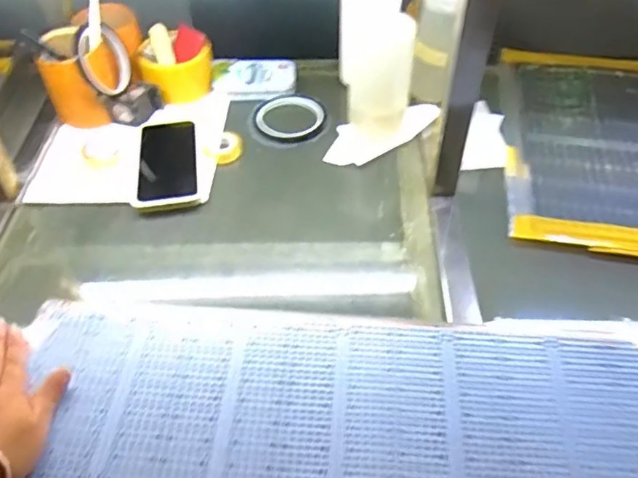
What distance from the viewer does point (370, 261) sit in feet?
1.976

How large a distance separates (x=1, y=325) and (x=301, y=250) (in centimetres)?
29.2

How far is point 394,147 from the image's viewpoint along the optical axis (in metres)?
0.713

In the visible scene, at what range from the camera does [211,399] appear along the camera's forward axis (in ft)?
1.625

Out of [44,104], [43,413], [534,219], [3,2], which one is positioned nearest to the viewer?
[43,413]

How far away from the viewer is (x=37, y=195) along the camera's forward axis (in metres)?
0.666

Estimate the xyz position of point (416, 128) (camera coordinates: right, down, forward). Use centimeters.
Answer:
(12.3, -14.0, 73.0)

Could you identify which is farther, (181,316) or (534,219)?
(534,219)

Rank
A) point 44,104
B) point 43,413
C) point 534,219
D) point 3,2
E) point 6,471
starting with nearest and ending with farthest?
point 6,471
point 43,413
point 534,219
point 3,2
point 44,104

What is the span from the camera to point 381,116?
0.708 m

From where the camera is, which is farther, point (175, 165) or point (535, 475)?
point (175, 165)

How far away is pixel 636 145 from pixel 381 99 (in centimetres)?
31.6

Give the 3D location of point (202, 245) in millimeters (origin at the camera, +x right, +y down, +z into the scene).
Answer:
(-124, 7, 619)

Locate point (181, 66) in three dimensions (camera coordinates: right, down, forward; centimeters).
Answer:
(-18.1, -22.7, 76.3)

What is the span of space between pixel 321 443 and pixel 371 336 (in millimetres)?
110

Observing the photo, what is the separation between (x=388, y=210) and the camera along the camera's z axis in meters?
0.647

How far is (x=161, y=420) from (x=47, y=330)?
157 millimetres

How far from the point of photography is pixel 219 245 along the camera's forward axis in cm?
61.8

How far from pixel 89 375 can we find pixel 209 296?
0.420 feet

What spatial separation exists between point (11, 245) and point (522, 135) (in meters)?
0.609

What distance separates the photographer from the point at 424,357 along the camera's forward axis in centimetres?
51.9

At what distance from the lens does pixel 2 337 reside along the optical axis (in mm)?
526

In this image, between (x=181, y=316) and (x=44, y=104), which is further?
(x=44, y=104)
